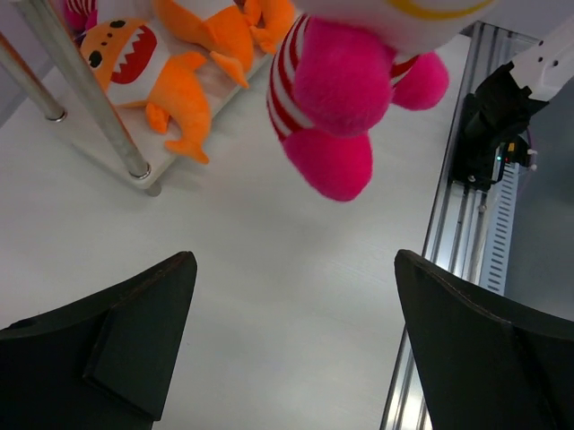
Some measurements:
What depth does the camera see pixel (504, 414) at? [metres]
0.074 m
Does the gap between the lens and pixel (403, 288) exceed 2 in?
Yes
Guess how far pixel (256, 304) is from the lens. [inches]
19.4 in
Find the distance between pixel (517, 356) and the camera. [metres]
0.066 m
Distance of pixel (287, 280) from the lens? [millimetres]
508 mm
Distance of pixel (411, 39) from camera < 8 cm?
No
